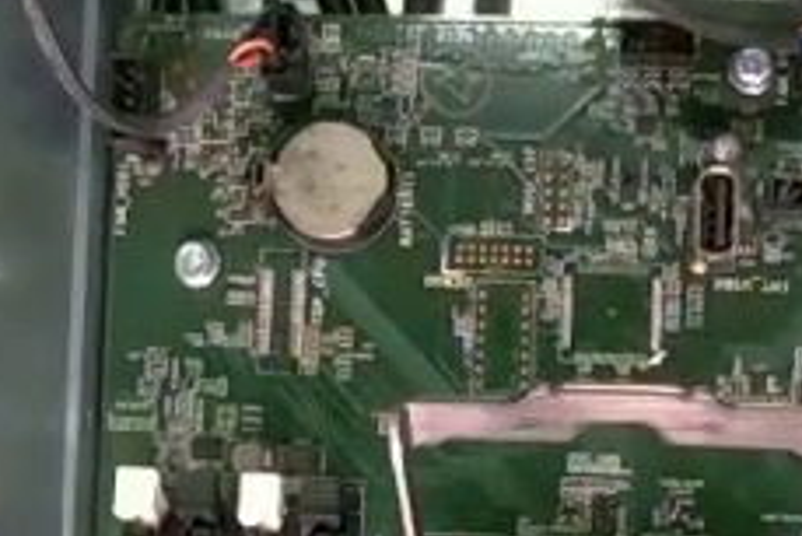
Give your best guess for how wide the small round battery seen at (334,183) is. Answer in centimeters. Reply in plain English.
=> The width across the small round battery seen at (334,183) works out to 1.9 centimeters.
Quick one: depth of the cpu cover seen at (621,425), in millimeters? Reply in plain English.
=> The camera sees the cpu cover seen at (621,425) at a depth of 235 millimeters.
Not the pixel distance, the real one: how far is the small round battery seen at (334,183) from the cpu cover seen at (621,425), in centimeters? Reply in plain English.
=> The vector from the small round battery seen at (334,183) to the cpu cover seen at (621,425) has a length of 6.4 centimeters.
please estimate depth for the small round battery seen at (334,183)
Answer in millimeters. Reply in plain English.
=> From where the picture was taken, the small round battery seen at (334,183) is about 236 millimeters away.
